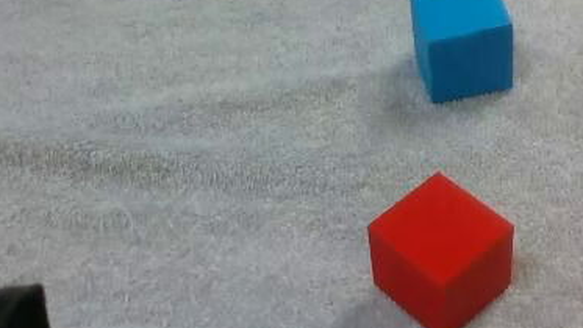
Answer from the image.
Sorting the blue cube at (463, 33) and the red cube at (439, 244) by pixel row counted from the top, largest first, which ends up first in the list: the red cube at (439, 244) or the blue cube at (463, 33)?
The red cube
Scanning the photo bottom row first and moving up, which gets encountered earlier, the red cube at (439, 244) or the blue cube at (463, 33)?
The red cube
